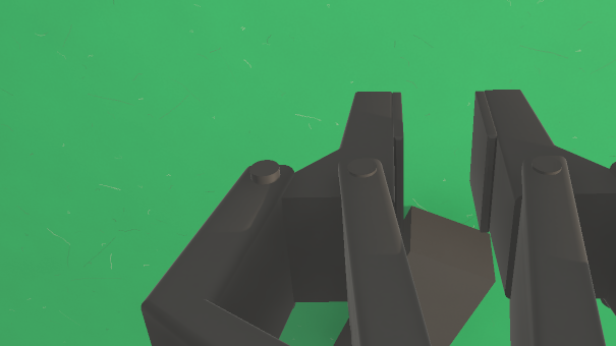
Prompt: Does the extended centerline of the gripper come within 4.3 centimeters of the block? Yes or no?
Response: No

Prompt: Compute the depth of the block in camera coordinates. Use centimeters.
Response: 22.8

